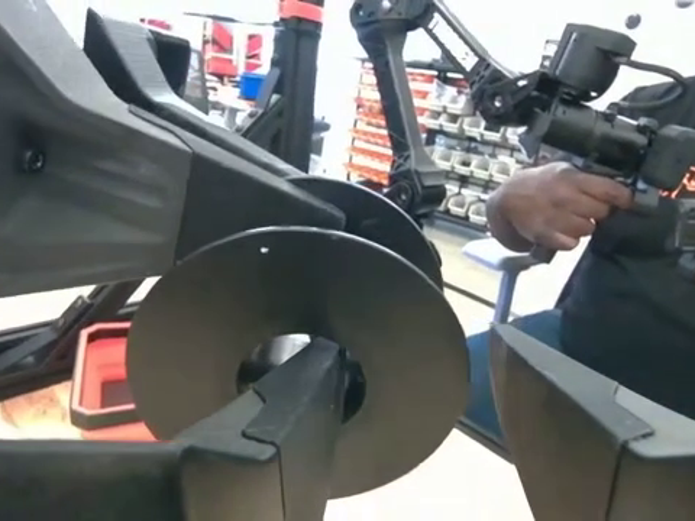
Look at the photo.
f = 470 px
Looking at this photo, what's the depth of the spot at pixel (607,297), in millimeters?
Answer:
696 mm
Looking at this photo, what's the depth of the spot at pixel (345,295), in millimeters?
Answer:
98 mm
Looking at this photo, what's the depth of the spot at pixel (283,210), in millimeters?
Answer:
108 mm
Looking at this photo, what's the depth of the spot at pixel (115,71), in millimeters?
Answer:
111 mm
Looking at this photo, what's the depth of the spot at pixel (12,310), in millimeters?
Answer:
451 mm
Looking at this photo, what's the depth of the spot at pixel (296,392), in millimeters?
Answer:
70 mm
